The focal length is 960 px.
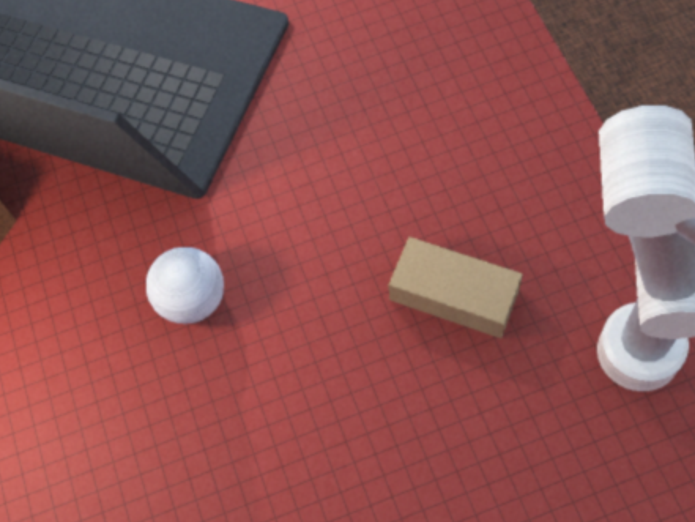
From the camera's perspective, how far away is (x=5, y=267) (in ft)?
2.954

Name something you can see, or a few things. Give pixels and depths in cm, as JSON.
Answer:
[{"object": "laptop", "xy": [87, 54], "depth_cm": 98.5}, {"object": "box", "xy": [454, 287], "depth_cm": 81.9}, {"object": "ball", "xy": [185, 286], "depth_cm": 80.7}]

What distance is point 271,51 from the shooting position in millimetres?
972

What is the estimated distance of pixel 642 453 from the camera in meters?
0.780

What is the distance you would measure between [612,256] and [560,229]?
0.052 metres

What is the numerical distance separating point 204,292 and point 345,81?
0.916 ft

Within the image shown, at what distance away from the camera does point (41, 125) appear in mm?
817

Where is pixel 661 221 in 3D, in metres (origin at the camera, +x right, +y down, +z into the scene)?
(0.178, -0.022, 0.547)

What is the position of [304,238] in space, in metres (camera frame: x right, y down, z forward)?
(-0.039, -0.020, 0.889)

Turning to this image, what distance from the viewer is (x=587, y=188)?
889 mm

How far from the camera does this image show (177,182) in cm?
86.1

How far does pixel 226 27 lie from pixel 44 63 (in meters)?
0.188

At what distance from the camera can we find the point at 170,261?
816 millimetres

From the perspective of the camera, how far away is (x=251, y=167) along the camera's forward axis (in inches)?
36.48
